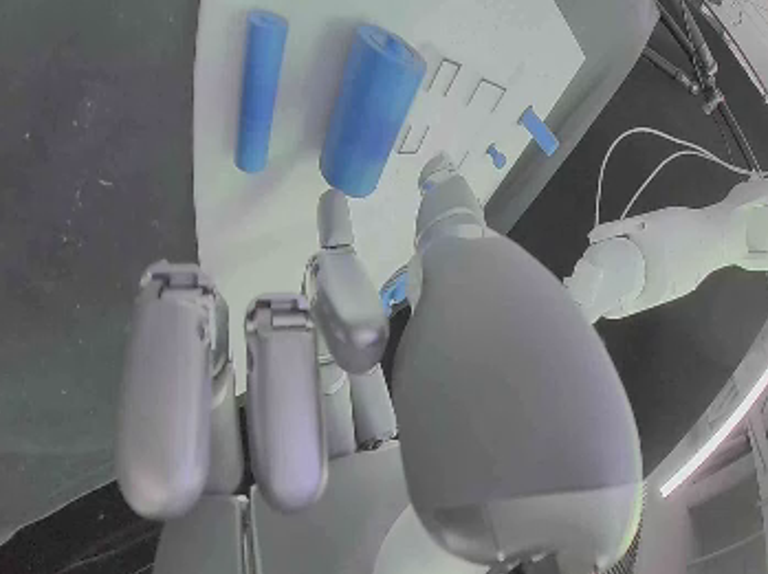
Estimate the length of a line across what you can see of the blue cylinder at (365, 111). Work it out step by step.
Actual size ≈ 2.8 cm
Endpoints: (337, 100), (399, 126)
Apparent size = sqrt((399 - 337)^2 + (126 - 100)^2) = 67 px
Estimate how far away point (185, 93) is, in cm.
8.5
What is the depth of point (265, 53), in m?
0.080
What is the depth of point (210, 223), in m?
0.128
